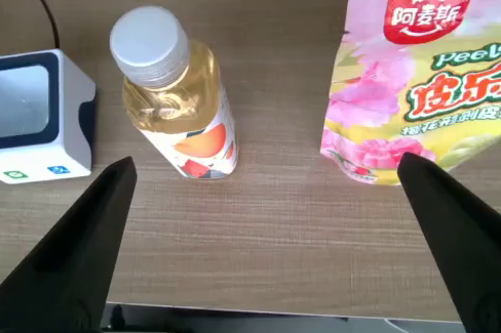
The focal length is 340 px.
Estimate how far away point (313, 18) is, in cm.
42.1
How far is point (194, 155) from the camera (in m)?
0.273
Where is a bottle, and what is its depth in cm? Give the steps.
Position in the image: (175, 95)
Edges: (126, 107), (219, 81)
Span in pixels = √((219 - 126)² + (107 - 81)²) = 97 px
True span ≈ 6.3 cm
Distance = focal length × true span / span in pixels = 340 × 6.3 / 97 = 22.1 cm
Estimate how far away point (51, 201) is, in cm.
36.2
